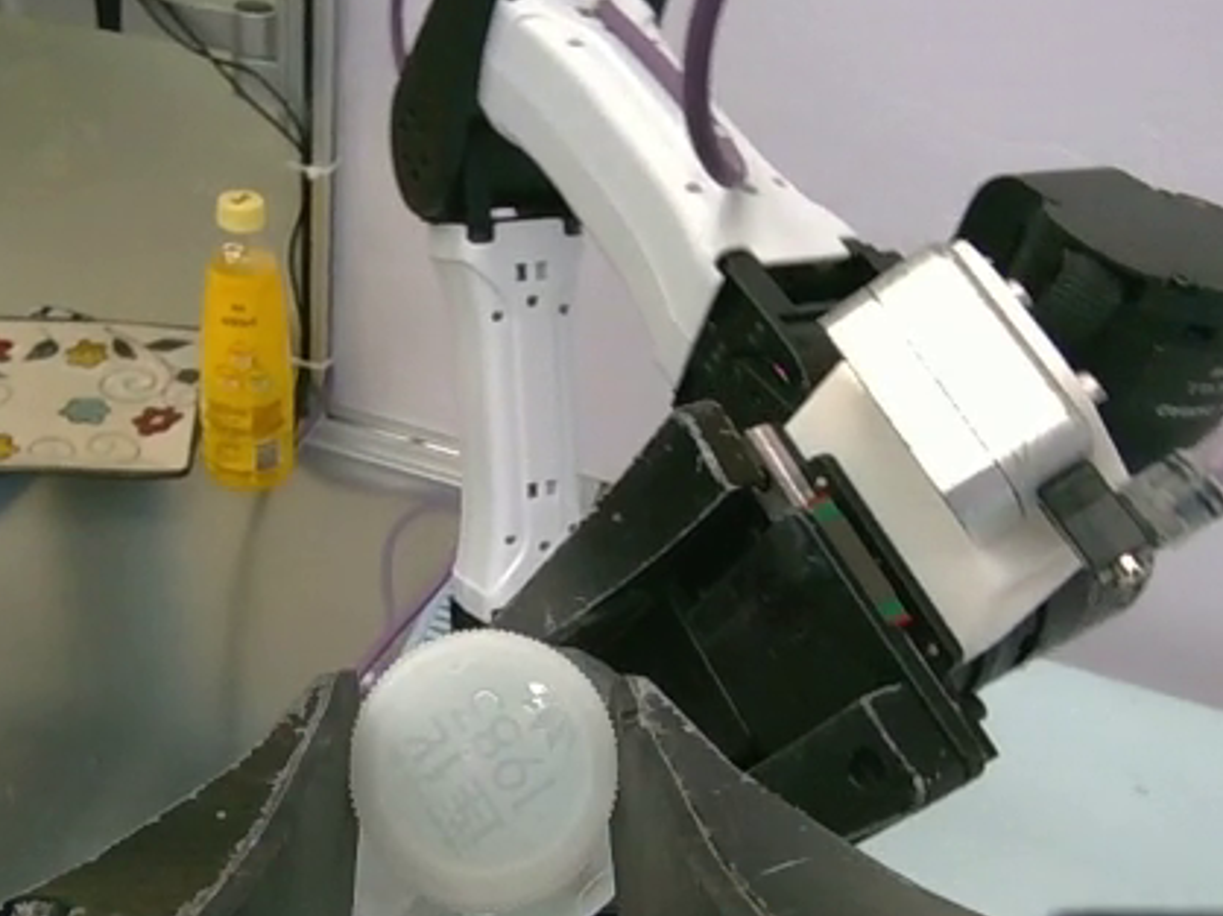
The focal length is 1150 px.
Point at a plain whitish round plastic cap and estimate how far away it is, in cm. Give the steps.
Location: (481, 759)
Opposite edges: (484, 630), (484, 911)
Span in pixels = 911 - 630 = 281 px
Real span: about 3.2 cm
Depth = focal length * real span / span in pixels = 1150 * 3.2 / 281 = 13.1 cm
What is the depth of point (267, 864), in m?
0.085
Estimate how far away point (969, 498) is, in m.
0.173
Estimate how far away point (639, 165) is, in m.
0.374
